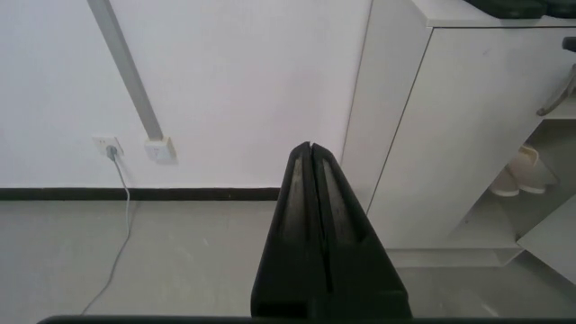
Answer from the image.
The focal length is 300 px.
So how far away from us is the spot at (541, 310) in this picture? Answer in millimetres. Digits only.
Answer:
812
I'm wondering how far the spot at (130, 171) is from the spot at (40, 125). Answer in millimetres. Digits only.
Answer:
247
Check which of the spot at (526, 20) and the spot at (38, 208) is farther from the camera.
Answer:
spot at (38, 208)
Determine the distance from the spot at (531, 14) to the spot at (526, 20). Answer in millimetres. Digits only.
Answer:
7
The spot at (130, 171) vs the spot at (40, 125): is the first one farther from the camera?
Answer:
yep
